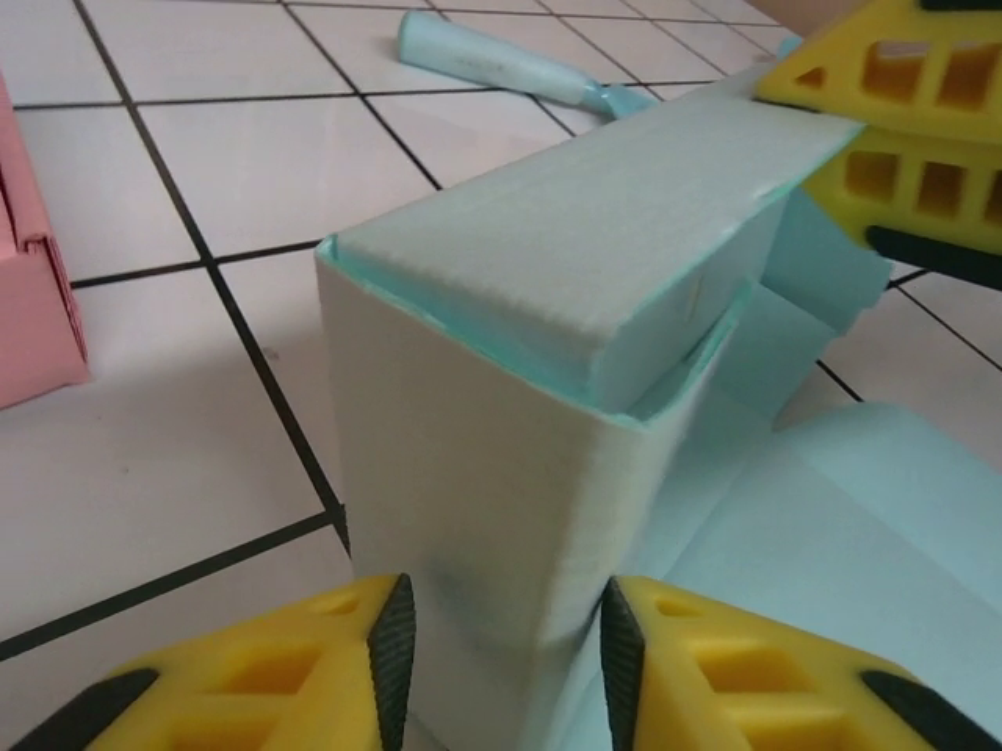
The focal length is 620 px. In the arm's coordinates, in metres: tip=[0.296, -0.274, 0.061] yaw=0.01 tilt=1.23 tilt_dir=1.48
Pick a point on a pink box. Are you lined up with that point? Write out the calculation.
Pink box: pixel (43, 351)
Spot straight below the gripper: (507, 604)
Offset right in the picture ~ -0.101 m
Offset up in the picture ~ 0.064 m
Picture right, in the arm's axes = (cos(yaw), sin(yaw)) = (cos(0.01), sin(0.01)) = (1.000, 0.010)
Picture up, in the arm's axes = (-sin(yaw), cos(yaw)) = (-0.010, 1.000)
Move = offset right * picture right + offset up * picture up = -0.101 * (1.000, 0.010) + 0.064 * (-0.010, 1.000) = (-0.102, 0.063) m
Target = tip + move = (0.296, -0.274) + (-0.102, 0.063) = (0.194, -0.211) m
Distance to move = sqrt((-0.102)**2 + 0.063**2) = 0.120 m
Lined up (within 0.02 m)? 0.120 >= 0.02, so no
